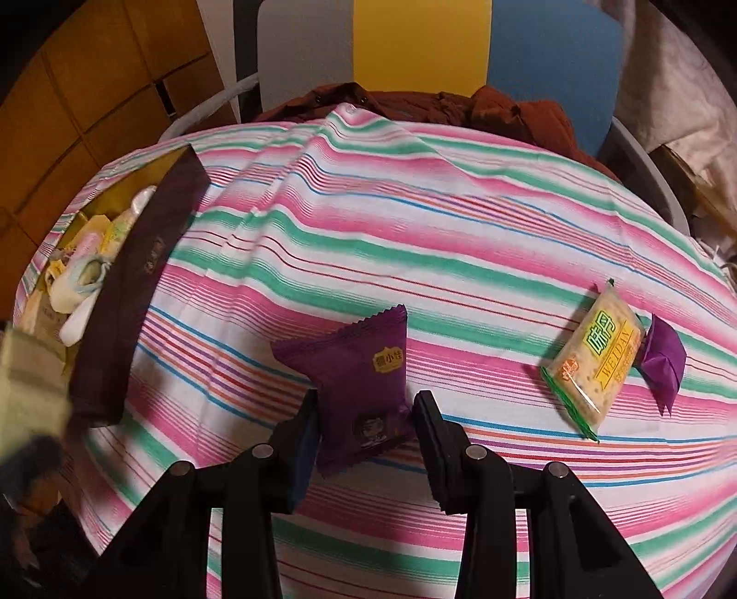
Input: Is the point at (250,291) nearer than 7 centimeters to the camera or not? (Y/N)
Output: N
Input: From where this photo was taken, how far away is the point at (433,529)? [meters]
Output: 0.11 meters
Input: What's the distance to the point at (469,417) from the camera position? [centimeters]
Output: 14 centimeters
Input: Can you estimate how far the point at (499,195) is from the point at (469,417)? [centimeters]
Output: 18 centimeters
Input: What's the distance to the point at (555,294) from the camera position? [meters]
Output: 0.17 meters
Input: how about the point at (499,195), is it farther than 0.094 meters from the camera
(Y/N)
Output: Y
